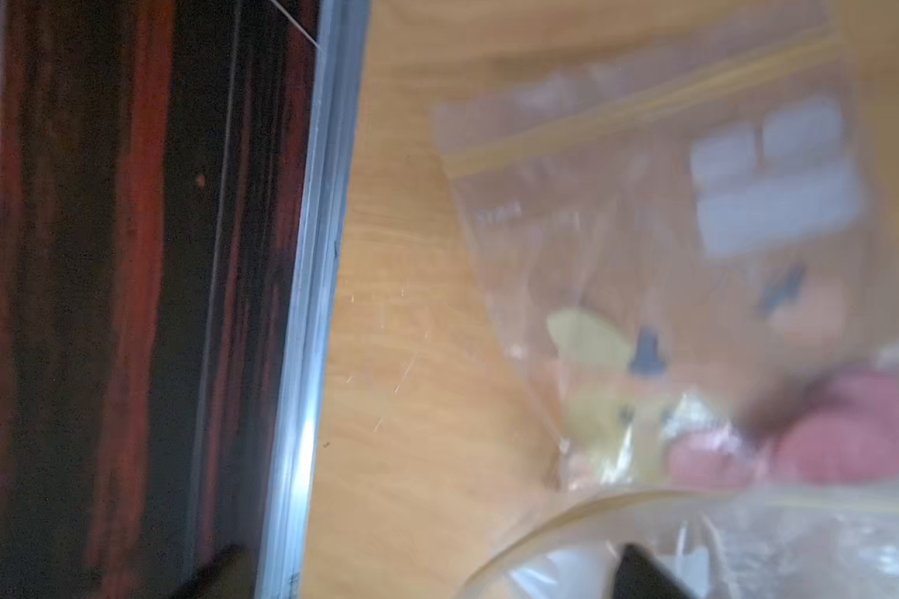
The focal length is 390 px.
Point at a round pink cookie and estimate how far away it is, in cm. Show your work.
Pixel: (836, 446)
Edges: (837, 406), (837, 483)
Span in pixels = 483 - 406 = 77 px
True span ≈ 3.2 cm
Distance from the camera = focal length × true span / span in pixels = 390 × 3.2 / 77 = 16.2 cm
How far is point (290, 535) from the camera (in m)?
0.310
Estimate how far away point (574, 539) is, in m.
0.219
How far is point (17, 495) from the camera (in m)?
0.211
